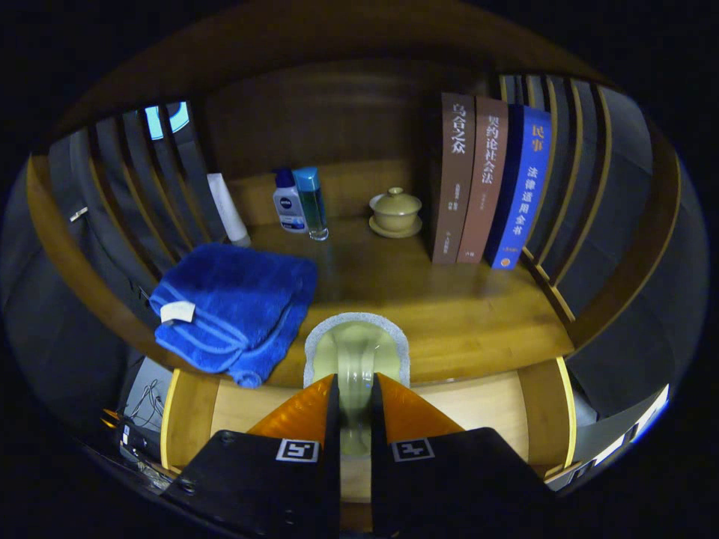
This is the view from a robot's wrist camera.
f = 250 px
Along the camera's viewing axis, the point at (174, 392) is 20.7 cm out.
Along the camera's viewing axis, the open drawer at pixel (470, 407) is 27.0 cm out.
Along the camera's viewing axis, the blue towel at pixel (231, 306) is 22.8 cm out.
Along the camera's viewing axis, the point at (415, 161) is 37.8 cm out.
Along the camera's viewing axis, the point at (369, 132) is 34.3 cm out.
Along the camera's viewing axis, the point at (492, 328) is 24.5 cm out.
